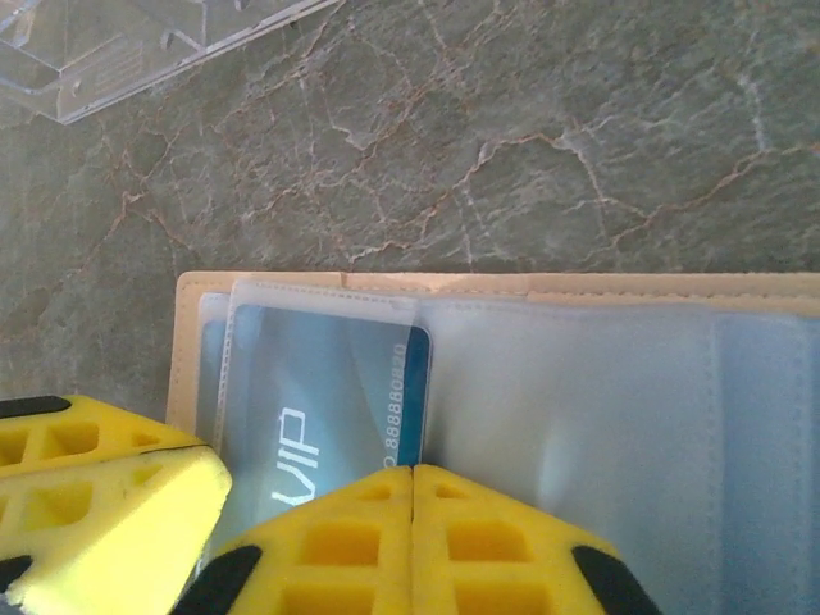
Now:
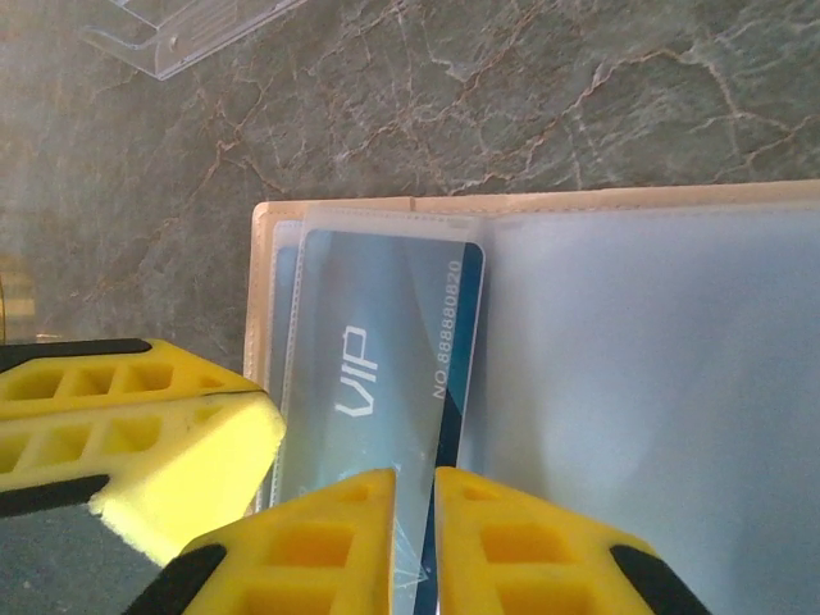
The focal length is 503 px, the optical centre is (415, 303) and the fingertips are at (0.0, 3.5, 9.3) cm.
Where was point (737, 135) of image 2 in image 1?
[604, 218]
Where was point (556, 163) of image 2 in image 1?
[448, 234]
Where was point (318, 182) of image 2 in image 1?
[224, 240]
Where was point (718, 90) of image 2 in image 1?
[586, 175]
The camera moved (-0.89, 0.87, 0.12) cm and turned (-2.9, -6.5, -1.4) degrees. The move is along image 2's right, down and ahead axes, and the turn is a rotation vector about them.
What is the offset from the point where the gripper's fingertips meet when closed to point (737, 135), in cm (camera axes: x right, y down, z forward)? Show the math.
In image 1: (604, 218)
Lens distortion: small
Corrected for the turn = (604, 218) rotated by (2.9, 6.5, 1.4) degrees = (677, 192)
Parallax in x = 677 - 737 = -60 px
Pixels from centre = 677 - 415 = 262 px
Depth = (focal length * move right - pixels from centre * move ahead) / parallax = (503 * (-0.89) - 262 * 0.12) / (-60) = (-447.67 - 31.44) / (-60) = -479.11 / (-60) = 8.0 cm
Right of the camera = (x - centre x) * depth / focal length = (737 - 415) * 8.0 / 503 = 5.1 cm
Down from the camera = (y - centre y) * depth / focal length = (135 - 303) * 8.0 / 503 = -2.7 cm
From the fingertips = (right, down, depth) - fingertips = (5.1, -2.7, 8.0) - (0.0, 3.5, 9.3) = (5.1, -6.2, -1.3) cm
Would closing now pinch that exact spot? no
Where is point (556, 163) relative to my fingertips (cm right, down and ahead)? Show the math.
In image 1: (448, 234)
Lens distortion: small
Corrected for the turn = (448, 234) rotated by (2.9, 6.5, 1.4) degrees = (509, 208)
Parallax in x = 509 - 556 = -47 px
Pixels from centre = 509 - 415 = 94 px
Depth = (focal length * move right - pixels from centre * move ahead) / parallax = (503 * (-0.89) - 94 * 0.12) / (-47) = (-447.67 - 11.28) / (-47) = -458.95 / (-47) = 9.8 cm
Right of the camera = (x - centre x) * depth / focal length = (556 - 415) * 9.8 / 503 = 2.7 cm
Down from the camera = (y - centre y) * depth / focal length = (163 - 303) * 9.8 / 503 = -2.7 cm
From the fingertips = (right, down, depth) - fingertips = (2.7, -2.7, 9.8) - (0.0, 3.5, 9.3) = (2.7, -6.2, 0.5) cm
Would closing now pinch that exact spot? no
